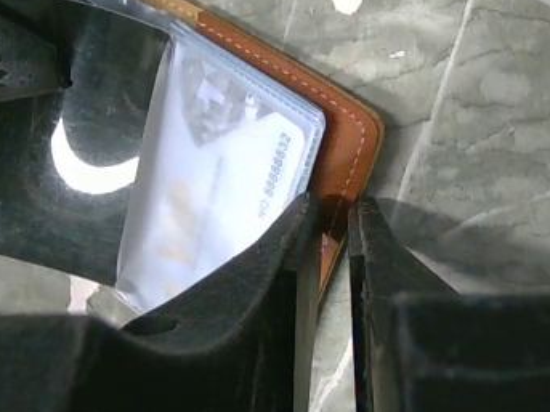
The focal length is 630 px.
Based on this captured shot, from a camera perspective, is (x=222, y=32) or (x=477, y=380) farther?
(x=222, y=32)

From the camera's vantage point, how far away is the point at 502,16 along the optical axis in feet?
0.379

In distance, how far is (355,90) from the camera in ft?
0.463

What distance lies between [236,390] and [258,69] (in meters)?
0.098

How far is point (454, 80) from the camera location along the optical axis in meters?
0.126

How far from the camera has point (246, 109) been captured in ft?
0.503

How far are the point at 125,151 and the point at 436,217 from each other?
0.089 meters

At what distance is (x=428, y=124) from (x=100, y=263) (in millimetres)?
115

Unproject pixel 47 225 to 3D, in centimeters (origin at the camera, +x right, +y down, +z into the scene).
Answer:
(-6.9, 0.5, 20.4)

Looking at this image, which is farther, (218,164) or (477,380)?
(218,164)

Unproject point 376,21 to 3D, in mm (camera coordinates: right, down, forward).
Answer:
(22, -40, 132)

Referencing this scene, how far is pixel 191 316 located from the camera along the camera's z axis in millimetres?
83

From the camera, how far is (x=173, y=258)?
188mm

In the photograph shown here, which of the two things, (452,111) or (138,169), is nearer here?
(452,111)

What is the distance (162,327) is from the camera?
0.079 meters

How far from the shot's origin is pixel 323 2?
0.451ft
